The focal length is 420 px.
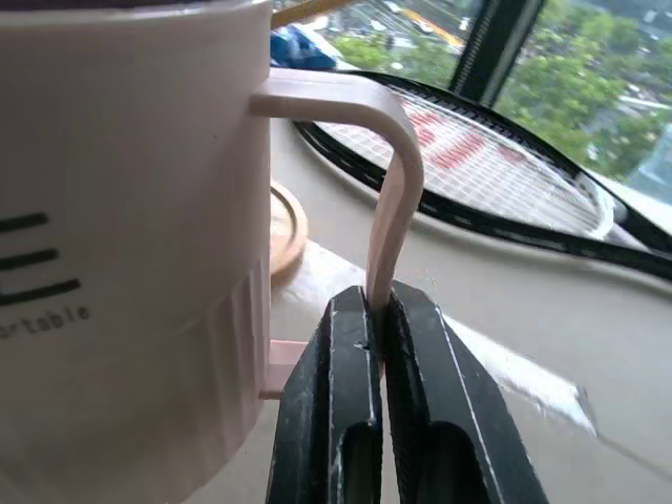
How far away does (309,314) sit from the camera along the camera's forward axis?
8.31 inches

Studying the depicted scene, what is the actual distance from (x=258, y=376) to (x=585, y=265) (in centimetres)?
26.7

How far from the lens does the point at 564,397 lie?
198 mm

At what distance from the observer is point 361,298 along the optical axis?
0.086 m

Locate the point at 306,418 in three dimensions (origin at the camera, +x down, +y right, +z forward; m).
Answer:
(0.025, -0.004, 0.061)

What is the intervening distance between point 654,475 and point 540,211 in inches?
7.78

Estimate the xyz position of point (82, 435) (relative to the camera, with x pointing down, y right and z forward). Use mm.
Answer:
(35, -48, 79)

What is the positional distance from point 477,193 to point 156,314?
30.1cm

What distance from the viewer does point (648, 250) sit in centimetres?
30.0

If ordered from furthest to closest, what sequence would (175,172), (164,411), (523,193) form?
(523,193) > (164,411) > (175,172)

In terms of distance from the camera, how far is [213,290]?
0.082 metres

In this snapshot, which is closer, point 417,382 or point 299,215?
point 417,382

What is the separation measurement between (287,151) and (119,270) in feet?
0.903

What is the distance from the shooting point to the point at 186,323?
81mm

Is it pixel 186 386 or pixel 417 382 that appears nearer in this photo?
pixel 417 382

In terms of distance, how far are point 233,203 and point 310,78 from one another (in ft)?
0.087

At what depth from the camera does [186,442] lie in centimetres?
9.6

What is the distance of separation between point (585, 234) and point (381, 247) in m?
0.281

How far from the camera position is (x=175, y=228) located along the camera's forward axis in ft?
0.224

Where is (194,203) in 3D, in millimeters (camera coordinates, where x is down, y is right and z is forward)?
(-8, -23, 69)

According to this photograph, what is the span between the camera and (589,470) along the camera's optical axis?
0.173 metres

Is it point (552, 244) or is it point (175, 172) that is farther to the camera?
point (552, 244)

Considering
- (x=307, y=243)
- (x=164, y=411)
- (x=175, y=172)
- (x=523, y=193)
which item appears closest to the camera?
(x=175, y=172)
